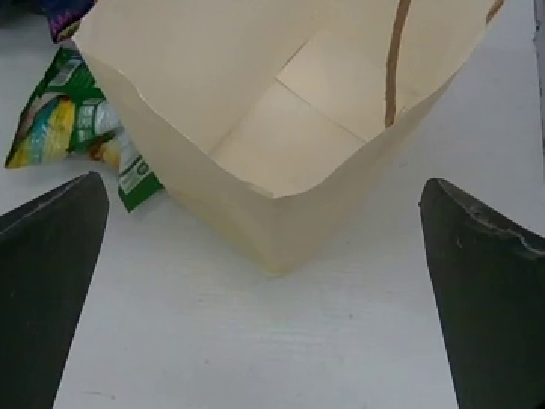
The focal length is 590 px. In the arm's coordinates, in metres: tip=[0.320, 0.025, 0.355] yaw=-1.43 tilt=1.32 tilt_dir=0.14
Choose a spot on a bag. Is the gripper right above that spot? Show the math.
Bag: pixel (292, 74)
Going straight down, the gripper lands at: (268, 327)
Error right in the picture ~ 0.017 m
Error up in the picture ~ 0.217 m
Picture right, in the arm's axes = (cos(yaw), sin(yaw)) = (cos(-1.43), sin(-1.43)) = (0.140, -0.990)
Picture up, in the arm's axes = (-sin(yaw), cos(yaw)) = (0.990, 0.140)
Move = error right * picture right + error up * picture up = 0.017 * (0.140, -0.990) + 0.217 * (0.990, 0.140) = (0.217, 0.014) m
Target = tip + move = (0.320, 0.025) + (0.217, 0.014) = (0.537, 0.039) m
Distance to move = sqrt(0.217**2 + 0.014**2) = 0.217 m
Lined up (within 0.02 m)? 0.217 >= 0.02, so no
